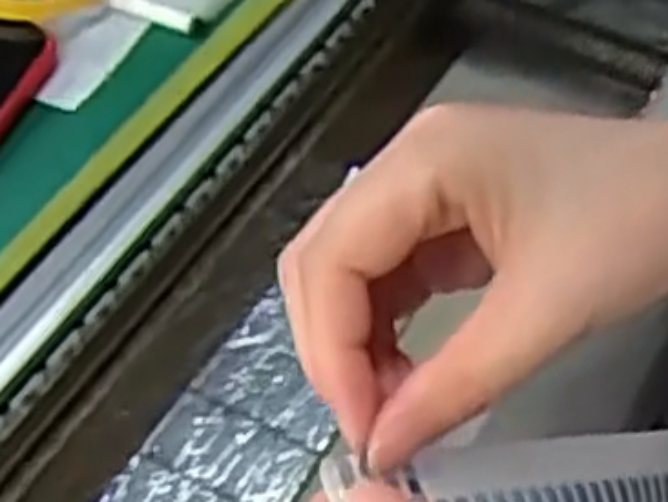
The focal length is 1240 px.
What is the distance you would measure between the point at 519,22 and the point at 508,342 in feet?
1.10

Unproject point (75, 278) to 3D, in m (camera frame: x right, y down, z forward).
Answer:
(-0.086, 0.009, 0.418)

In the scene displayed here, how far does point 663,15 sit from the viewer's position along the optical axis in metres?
0.63

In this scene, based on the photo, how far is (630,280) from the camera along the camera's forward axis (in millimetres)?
280

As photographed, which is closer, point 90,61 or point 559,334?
point 559,334

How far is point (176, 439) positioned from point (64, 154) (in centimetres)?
12.2

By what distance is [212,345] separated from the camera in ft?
1.73

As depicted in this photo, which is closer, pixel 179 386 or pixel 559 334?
pixel 559 334

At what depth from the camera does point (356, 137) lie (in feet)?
1.85

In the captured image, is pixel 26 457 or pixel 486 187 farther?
pixel 26 457

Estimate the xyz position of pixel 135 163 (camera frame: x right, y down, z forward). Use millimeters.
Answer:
(-69, -31, 434)

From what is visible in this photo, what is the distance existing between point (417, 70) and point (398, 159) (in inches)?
12.81

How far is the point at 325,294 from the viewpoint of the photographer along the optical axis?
0.27m

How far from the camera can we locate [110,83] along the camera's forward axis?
477 mm

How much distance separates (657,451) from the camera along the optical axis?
0.36 metres

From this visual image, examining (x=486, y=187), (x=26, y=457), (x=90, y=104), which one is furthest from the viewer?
(x=90, y=104)

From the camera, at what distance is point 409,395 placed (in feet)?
0.90

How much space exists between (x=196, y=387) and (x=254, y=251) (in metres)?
0.07

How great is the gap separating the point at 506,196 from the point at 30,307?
194mm

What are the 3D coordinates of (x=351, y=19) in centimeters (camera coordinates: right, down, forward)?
(0.7, -9.4, 49.9)

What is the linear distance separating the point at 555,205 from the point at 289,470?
0.24 m

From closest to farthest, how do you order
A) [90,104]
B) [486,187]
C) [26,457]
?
[486,187]
[26,457]
[90,104]

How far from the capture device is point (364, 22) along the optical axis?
51.1 cm
